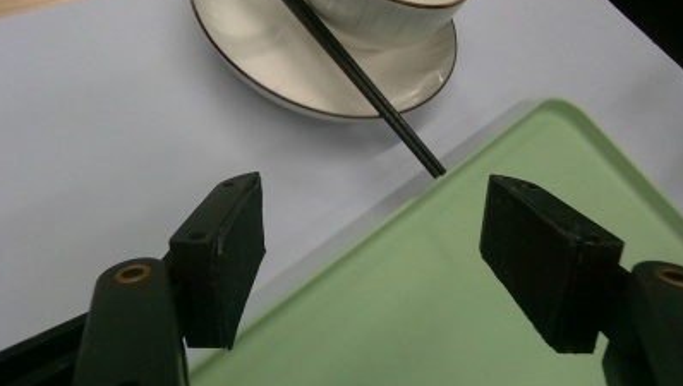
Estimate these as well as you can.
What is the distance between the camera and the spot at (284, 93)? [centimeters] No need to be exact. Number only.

23

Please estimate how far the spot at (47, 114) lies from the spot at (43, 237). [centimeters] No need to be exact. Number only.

7

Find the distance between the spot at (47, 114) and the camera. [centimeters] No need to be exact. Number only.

19

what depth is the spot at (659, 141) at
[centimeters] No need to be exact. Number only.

34

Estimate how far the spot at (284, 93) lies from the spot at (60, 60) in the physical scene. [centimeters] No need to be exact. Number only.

13

